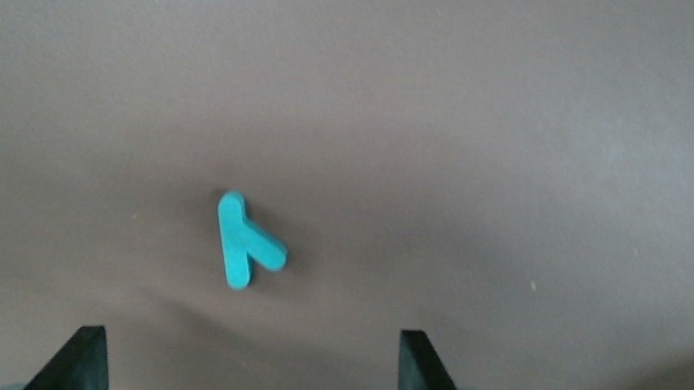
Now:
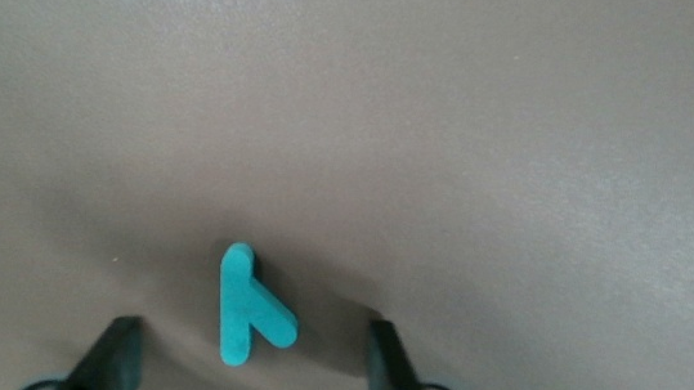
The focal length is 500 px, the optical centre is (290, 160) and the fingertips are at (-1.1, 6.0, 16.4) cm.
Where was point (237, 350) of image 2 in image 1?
[240, 275]
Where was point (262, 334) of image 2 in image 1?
[257, 260]
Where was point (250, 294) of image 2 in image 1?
[244, 231]
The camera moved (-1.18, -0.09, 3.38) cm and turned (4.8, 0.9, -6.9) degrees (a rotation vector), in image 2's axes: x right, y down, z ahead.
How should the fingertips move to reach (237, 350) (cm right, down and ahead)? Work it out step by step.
Same point in image 1: (240, 275)
Lens distortion: small
Corrected for the turn = (240, 275) rotated by (-4.8, -0.9, 6.9) degrees = (214, 313)
Disparity in y = 313 - 350 = -37 px
Pixels from centre = 313 - 160 = 153 px
Depth = (focal length · move down - pixels from centre · move ahead) / disparity = (500 · (-0.09) - 153 · 3.38) / (-37) = (-45 - 517.14) / (-37) = -562.14 / (-37) = 15.2 cm
Right of the camera = (x - centre x) · depth / focal length = (237 - 290) · 15.2 / 500 = -1.6 cm
Down from the camera = (y - centre y) · depth / focal length = (350 - 160) · 15.2 / 500 = 5.8 cm
From the fingertips = (right, down, depth) - fingertips = (-1.6, 5.8, 15.2) - (-1.1, 6.0, 16.4) = (-0.5, -0.2, -1.2) cm
Between the fingers? yes
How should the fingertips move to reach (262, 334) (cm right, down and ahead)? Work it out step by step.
Same point in image 1: (257, 260)
Lens distortion: small
Corrected for the turn = (257, 260) rotated by (-4.8, -0.9, 6.9) degrees = (234, 299)
Disparity in y = 299 - 334 = -35 px
Pixels from centre = 299 - 160 = 139 px
Depth = (focal length · move down - pixels from centre · move ahead) / disparity = (500 · (-0.09) - 139 · 3.38) / (-35) = (-45 - 469.82) / (-35) = -514.82 / (-35) = 14.7 cm
Right of the camera = (x - centre x) · depth / focal length = (262 - 290) · 14.7 / 500 = -0.8 cm
Down from the camera = (y - centre y) · depth / focal length = (334 - 160) · 14.7 / 500 = 5.1 cm
From the fingertips = (right, down, depth) - fingertips = (-0.8, 5.1, 14.7) - (-1.1, 6.0, 16.4) = (0.3, -0.9, -1.7) cm
Between the fingers? maybe
